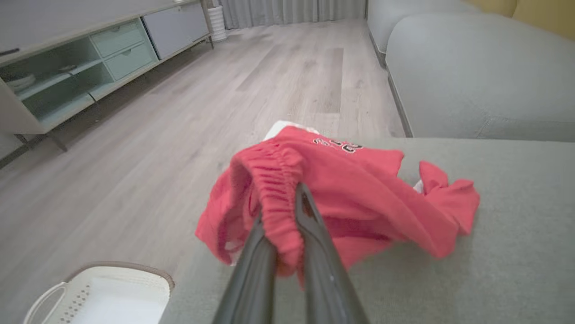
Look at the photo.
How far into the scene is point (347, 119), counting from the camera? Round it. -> 112 centimeters
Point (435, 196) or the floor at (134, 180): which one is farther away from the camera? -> the floor at (134, 180)
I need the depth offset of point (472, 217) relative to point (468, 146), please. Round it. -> -12 centimeters
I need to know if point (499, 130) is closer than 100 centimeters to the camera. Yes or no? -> yes
